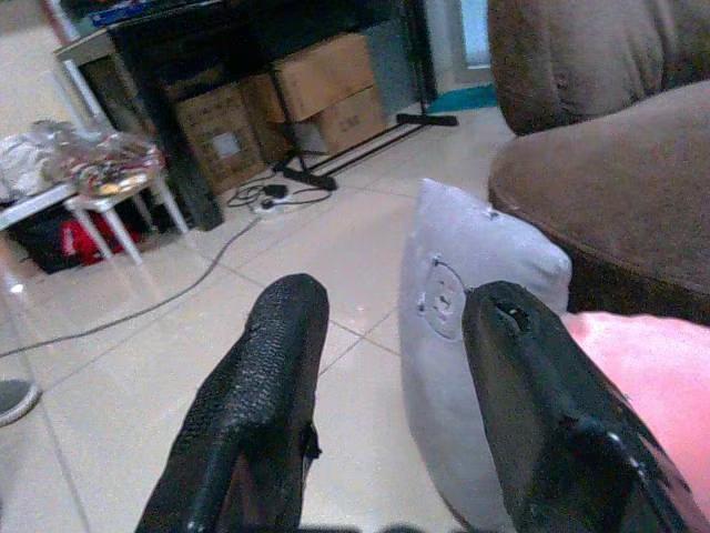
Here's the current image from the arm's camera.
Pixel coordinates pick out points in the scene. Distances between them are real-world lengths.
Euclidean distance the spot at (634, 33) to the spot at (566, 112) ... 0.144 metres
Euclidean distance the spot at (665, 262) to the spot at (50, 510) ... 1.021 metres
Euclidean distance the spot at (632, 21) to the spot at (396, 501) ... 0.751 metres
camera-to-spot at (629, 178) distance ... 0.450 metres
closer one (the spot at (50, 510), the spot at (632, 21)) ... The spot at (632, 21)
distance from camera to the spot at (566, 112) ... 0.633 metres
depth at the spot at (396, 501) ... 0.654 metres
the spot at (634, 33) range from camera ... 0.633 metres
